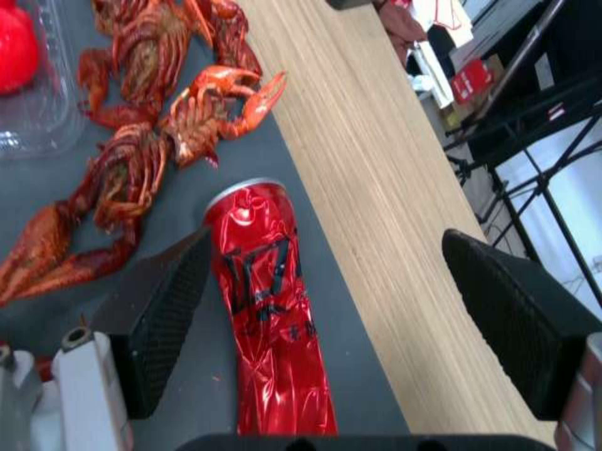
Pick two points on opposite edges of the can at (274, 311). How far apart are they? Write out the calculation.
Real size: about 4.5 cm
Edge pixels: (229, 318), (309, 306)
Apparent size = sqrt((309 - 229)^2 + (318 - 306)^2) = 81 px
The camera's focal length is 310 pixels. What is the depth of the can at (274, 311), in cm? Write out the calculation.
Distance from the camera = focal length * real size / apparent size = 310 * 4.5 / 81 = 17.2 cm
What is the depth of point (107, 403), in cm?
6.2
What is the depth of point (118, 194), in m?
0.173
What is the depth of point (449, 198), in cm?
38.6
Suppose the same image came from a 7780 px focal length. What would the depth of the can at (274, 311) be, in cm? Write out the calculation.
Distance from the camera = focal length * real size / apparent size = 7780 * 4.5 / 81 = 432.2 cm
